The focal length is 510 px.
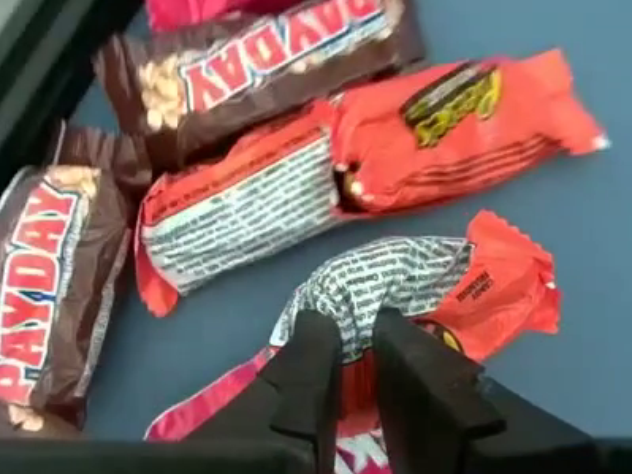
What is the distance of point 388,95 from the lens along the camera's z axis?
5.21 inches

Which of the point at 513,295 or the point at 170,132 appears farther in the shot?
the point at 170,132

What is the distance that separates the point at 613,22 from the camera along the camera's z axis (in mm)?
157

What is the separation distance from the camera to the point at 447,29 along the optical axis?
0.517ft

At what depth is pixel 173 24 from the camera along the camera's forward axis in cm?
14.9

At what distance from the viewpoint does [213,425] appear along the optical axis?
0.198 feet

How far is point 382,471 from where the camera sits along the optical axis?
4.90 inches

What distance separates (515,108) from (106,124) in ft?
0.383

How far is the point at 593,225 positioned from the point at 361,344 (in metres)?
0.085

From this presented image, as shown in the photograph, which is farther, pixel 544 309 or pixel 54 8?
pixel 54 8

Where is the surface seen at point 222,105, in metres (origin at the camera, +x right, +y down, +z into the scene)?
(-0.024, -0.034, 0.133)

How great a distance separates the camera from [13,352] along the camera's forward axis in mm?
123

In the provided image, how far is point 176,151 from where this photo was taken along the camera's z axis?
0.139 m

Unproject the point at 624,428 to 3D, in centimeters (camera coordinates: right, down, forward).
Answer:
(8.2, 5.1, 13.4)

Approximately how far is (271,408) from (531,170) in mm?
115

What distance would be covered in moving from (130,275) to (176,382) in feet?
0.108

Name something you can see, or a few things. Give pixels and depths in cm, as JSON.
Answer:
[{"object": "pink-red wrapper", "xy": [355, 414], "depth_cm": 10.0}]
